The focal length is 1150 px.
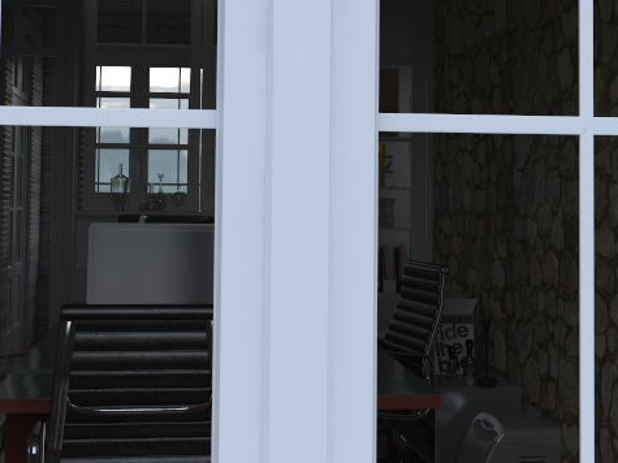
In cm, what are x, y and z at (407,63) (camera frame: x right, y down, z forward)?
(61, -104, 708)

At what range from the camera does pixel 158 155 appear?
7.28 metres

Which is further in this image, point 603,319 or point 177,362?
point 603,319

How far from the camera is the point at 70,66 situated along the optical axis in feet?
22.4

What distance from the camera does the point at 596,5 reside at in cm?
434

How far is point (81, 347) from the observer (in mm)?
3053

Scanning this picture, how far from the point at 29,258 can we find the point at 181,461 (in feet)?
23.0

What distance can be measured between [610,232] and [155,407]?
1922mm

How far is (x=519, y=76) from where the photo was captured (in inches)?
209

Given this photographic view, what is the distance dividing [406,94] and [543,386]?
136 inches

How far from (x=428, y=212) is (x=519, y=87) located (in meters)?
1.89

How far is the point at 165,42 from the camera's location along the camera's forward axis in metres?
7.26

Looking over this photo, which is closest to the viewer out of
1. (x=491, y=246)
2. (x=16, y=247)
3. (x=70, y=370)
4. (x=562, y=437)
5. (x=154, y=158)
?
(x=70, y=370)

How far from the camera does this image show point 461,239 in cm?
644

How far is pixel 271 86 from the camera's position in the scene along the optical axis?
53.9 inches

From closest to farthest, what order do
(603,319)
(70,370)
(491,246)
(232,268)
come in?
(232,268), (70,370), (603,319), (491,246)

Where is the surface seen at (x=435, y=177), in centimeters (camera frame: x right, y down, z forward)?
(78, -33, 708)

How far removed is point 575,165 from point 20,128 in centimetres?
606

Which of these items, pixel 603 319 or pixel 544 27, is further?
pixel 544 27

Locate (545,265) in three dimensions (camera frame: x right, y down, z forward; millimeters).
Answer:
(1017, 145, 4977)

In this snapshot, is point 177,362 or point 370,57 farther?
point 177,362

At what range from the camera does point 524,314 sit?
527cm

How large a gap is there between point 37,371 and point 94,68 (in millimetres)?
3722
